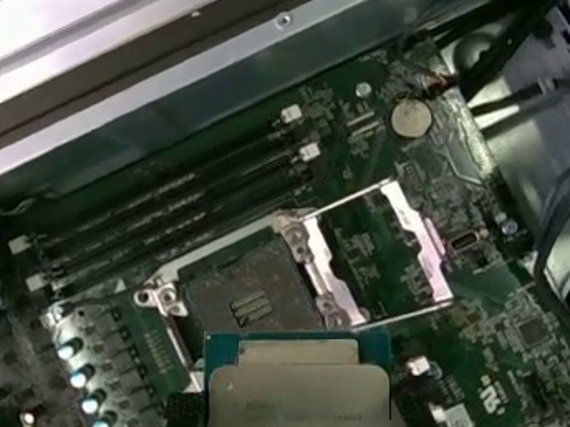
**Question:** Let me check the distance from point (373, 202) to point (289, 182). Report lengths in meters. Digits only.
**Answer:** 0.044

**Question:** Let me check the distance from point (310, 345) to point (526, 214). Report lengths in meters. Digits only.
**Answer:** 0.226

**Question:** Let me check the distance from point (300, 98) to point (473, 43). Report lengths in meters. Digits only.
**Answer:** 0.101

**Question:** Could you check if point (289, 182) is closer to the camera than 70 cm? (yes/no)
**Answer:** yes

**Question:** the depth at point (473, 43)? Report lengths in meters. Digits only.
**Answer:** 0.354

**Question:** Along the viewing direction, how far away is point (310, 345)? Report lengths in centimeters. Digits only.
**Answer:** 16.3

